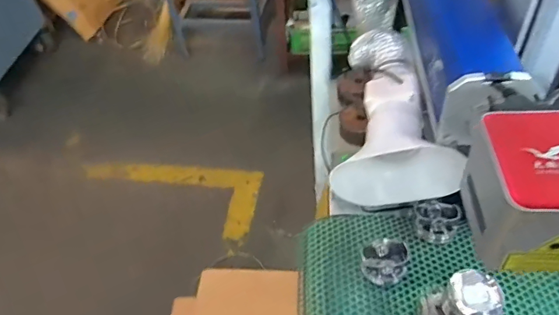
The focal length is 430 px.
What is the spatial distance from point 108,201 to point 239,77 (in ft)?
3.57

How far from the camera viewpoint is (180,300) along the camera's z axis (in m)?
1.51

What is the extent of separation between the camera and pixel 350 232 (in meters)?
0.78

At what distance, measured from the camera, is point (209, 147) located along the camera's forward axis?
271.5cm

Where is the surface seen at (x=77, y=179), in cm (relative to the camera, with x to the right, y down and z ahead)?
(-94.2, 10.1, 198.9)

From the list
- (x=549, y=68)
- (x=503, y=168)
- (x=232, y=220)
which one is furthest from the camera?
(x=232, y=220)

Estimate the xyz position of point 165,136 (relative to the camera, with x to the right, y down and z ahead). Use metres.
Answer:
(-0.686, -0.126, 2.566)

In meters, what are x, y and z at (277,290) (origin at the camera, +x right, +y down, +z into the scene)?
(-0.008, 0.447, 1.423)

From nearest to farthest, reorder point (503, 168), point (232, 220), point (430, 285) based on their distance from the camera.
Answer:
point (503, 168) < point (430, 285) < point (232, 220)

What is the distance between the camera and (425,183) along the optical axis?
63.0 cm

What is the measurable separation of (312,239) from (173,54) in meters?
1.95

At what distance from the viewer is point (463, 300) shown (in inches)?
23.58

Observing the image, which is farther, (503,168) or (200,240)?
(200,240)

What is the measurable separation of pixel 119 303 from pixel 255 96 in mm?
1429

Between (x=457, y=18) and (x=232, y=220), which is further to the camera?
(x=232, y=220)

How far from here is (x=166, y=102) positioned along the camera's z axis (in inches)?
99.55

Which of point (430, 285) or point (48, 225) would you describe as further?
point (48, 225)

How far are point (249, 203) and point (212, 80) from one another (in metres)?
1.03

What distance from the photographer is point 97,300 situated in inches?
72.15

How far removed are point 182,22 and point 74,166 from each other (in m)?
0.99

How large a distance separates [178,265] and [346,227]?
131.7cm

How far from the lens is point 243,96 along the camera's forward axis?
8.802 ft

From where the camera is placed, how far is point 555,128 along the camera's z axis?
1.327 feet
